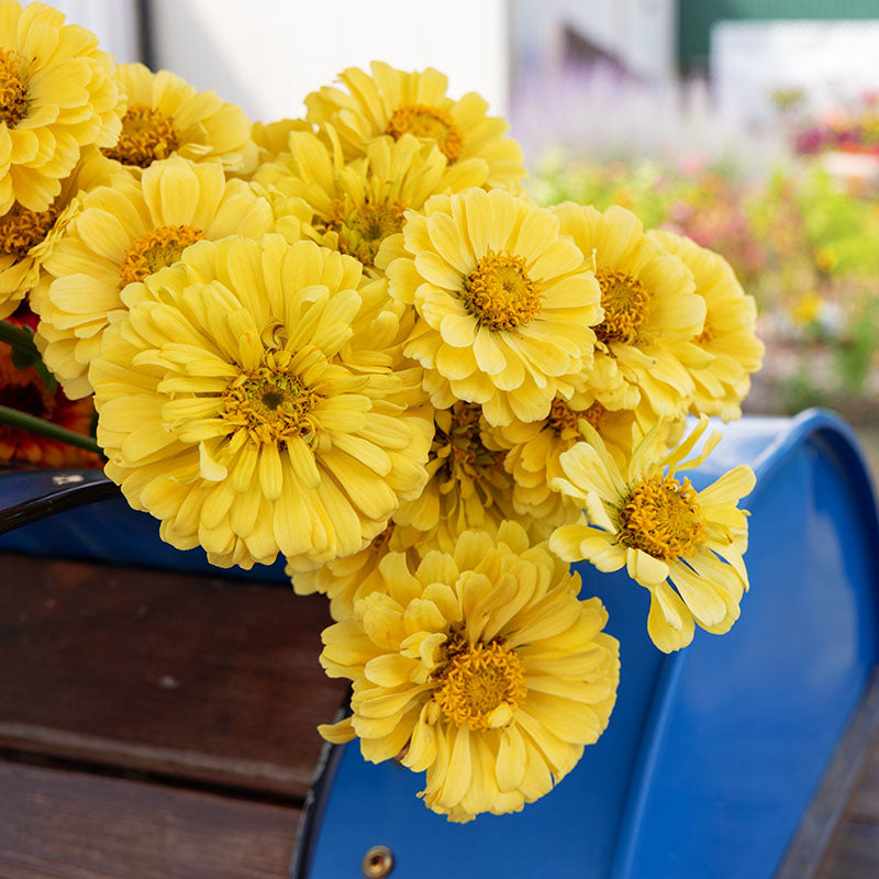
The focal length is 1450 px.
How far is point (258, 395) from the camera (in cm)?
38.8
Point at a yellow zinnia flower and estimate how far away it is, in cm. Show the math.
Location: (257, 407)
Endpoints: (155, 275), (363, 545)
Apparent size = sqrt((363 - 155)^2 + (545 - 275)^2) = 341 px
Real size ≈ 9.0 cm
Distance = focal length * real size / apparent size = 1450 * 9.0 / 341 = 38.3 cm
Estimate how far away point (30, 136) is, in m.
0.419
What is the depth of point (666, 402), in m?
0.421
